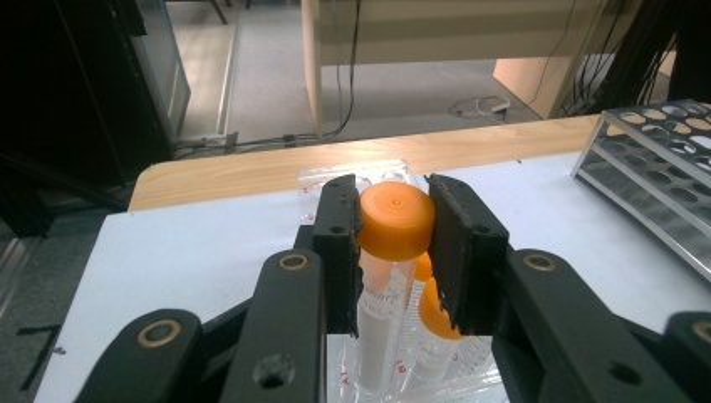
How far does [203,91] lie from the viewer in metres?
1.998

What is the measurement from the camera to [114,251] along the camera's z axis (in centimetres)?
28.4

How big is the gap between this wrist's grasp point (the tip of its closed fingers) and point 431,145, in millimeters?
346

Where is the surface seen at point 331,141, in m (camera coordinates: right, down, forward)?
(-0.105, -0.262, 1.598)

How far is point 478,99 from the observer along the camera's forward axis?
1935mm

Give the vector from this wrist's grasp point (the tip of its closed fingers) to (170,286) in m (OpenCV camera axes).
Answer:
(-0.143, 0.059, 0.150)

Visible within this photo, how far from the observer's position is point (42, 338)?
3.003 ft

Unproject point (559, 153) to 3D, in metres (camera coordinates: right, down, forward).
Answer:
(0.242, -0.057, 0.430)

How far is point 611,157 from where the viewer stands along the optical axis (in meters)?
0.322

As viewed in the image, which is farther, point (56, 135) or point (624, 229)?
point (56, 135)

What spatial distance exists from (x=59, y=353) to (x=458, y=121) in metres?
1.742

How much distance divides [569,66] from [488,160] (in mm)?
1481

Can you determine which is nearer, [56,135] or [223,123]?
[56,135]

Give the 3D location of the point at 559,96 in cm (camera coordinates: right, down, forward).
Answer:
(93.6, -48.2, 165.9)

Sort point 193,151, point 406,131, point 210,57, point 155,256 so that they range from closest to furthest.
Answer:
point 155,256
point 193,151
point 406,131
point 210,57

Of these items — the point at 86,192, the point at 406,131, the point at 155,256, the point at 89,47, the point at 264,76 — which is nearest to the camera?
the point at 155,256

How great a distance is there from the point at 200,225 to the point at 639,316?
0.340m

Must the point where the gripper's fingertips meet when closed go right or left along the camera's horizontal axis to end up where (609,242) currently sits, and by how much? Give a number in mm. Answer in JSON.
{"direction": "right", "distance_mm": 204}

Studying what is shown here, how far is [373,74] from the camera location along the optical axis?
2167 mm

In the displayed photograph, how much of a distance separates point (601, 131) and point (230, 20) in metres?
3.299

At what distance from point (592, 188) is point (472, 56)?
131.4cm

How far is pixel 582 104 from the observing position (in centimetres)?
168.8

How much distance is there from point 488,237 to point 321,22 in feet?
4.698

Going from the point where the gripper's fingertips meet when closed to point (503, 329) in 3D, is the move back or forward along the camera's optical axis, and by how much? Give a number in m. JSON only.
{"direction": "back", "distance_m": 0.037}

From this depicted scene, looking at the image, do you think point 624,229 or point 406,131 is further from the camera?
point 406,131

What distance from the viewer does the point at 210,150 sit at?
1.559 m

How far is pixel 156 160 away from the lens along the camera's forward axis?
1.333m
